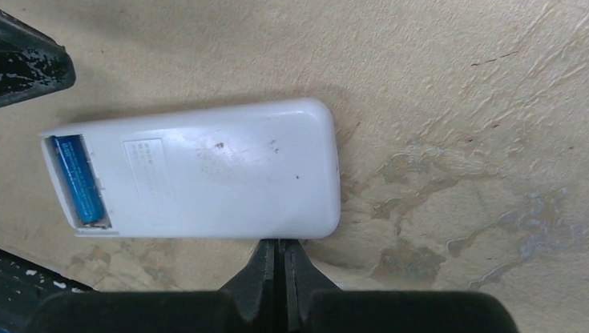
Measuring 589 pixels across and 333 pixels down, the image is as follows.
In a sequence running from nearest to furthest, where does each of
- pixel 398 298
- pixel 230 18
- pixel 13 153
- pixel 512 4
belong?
pixel 398 298, pixel 512 4, pixel 230 18, pixel 13 153

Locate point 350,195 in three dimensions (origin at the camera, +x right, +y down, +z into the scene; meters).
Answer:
(0.023, 0.012, 0.143)

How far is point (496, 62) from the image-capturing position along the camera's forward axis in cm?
11.7

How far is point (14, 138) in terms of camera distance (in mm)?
173

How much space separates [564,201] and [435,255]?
4.9 cm

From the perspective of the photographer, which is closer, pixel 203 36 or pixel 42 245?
pixel 203 36

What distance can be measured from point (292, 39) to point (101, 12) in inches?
3.20

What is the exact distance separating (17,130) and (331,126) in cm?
16.1

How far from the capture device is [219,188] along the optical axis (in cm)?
13.4

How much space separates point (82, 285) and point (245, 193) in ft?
0.46

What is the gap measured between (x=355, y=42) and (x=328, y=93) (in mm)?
20

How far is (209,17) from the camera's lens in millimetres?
133

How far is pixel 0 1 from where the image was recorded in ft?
0.49

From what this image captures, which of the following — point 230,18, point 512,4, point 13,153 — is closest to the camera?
point 512,4

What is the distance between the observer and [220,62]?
0.14 meters

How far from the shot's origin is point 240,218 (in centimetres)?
13.6

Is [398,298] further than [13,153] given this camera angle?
No

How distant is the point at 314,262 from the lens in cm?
15.7

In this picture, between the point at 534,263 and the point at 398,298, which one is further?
the point at 534,263

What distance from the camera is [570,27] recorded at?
11.0 centimetres

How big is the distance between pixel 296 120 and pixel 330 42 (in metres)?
0.03

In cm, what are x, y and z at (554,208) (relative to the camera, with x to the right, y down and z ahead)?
(9.4, 1.5, 12.7)

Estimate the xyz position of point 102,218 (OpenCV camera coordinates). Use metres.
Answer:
(-0.089, 0.024, 0.157)
